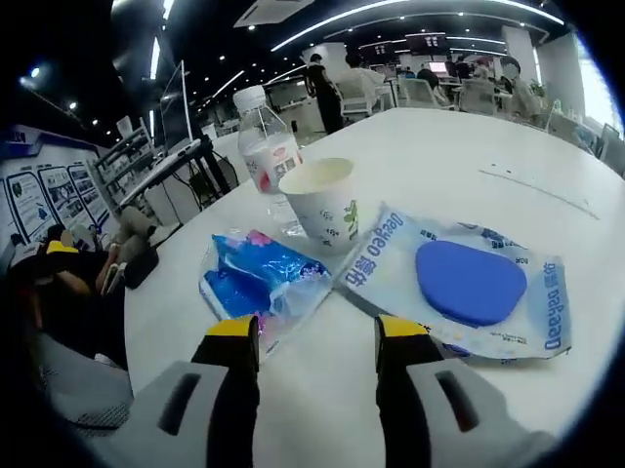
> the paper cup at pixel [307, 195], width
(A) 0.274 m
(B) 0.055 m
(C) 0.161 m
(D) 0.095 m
B
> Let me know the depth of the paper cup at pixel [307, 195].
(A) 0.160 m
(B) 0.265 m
A
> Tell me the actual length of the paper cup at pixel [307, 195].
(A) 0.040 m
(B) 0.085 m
B
